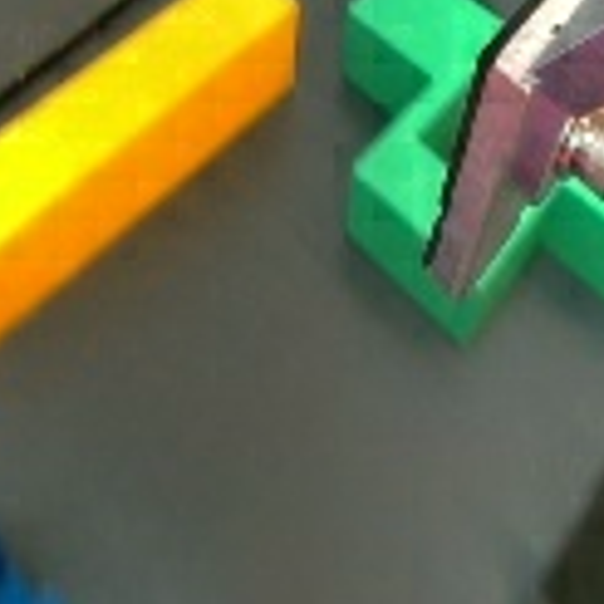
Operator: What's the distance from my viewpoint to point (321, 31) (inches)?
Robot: 15.1 inches
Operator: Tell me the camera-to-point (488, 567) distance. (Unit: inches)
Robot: 10.6 inches
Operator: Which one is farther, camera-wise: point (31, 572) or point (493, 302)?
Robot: point (493, 302)
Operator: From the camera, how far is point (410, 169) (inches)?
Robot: 12.0 inches
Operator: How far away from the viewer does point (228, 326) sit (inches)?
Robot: 12.0 inches
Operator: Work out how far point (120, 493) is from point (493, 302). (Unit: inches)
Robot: 6.0 inches
